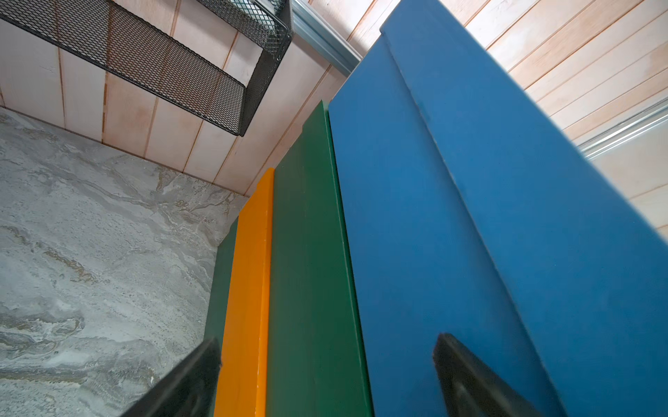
The spot at (140, 357) has a depth from the camera of 0.330 m.
The distance from the camera to the spot at (239, 274) is 0.310 m.
The Euclidean distance from the spot at (239, 274) to the spot at (80, 132) measures 0.408 m.
The distance of the spot at (605, 147) from the spot at (219, 217) is about 0.919 m.
From the spot at (396, 265) to the spot at (140, 357) it is 0.398 m.
The picture puts the spot at (80, 132) at a depth of 0.420 m.
